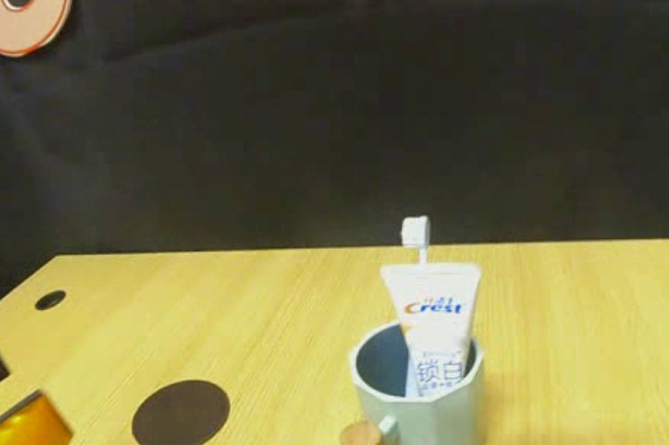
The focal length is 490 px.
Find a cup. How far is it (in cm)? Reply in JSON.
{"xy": [430, 424], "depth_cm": 24.4}
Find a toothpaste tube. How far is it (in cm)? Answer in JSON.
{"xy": [436, 355], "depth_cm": 24.6}
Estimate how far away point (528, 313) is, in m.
0.41
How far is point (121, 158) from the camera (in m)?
0.54
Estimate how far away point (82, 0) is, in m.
0.39
